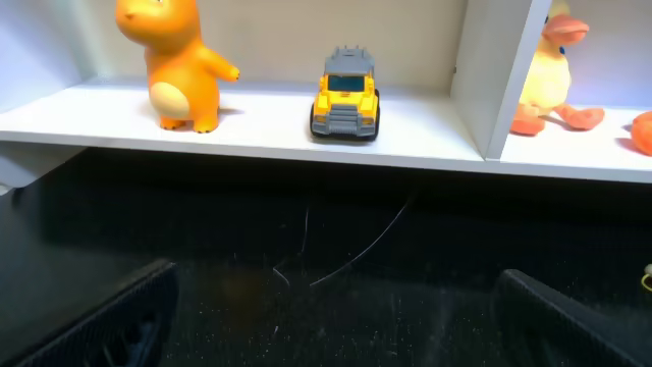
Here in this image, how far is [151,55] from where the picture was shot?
0.950 ft

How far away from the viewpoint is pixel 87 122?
1.177ft

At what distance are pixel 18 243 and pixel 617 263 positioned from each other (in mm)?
580

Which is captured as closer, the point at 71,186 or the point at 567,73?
the point at 567,73

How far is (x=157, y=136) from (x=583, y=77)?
473 mm

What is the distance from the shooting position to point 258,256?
313mm

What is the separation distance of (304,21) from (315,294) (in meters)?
0.334

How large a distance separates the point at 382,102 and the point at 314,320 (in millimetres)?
263

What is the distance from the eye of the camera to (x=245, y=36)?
1.458ft

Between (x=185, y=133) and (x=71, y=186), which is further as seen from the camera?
(x=71, y=186)

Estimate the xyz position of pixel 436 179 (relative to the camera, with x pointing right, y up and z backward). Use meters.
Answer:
(0.148, 0.005, -0.415)

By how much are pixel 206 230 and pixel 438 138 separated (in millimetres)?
252

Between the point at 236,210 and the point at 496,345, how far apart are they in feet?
0.894

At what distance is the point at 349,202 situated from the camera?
38.1 cm

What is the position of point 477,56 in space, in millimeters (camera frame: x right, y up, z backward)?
(158, 127, -328)

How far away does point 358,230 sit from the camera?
1.117ft

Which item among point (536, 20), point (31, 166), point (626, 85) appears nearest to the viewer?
point (536, 20)

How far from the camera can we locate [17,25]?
394 mm

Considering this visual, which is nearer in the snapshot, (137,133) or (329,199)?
(137,133)

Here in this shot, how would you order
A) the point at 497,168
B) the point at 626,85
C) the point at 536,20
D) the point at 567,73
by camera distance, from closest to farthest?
the point at 536,20 → the point at 497,168 → the point at 567,73 → the point at 626,85

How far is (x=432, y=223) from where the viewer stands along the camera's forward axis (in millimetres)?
348

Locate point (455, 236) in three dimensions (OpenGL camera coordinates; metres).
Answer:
(0.138, -0.052, -0.332)

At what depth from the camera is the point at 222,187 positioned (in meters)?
0.411
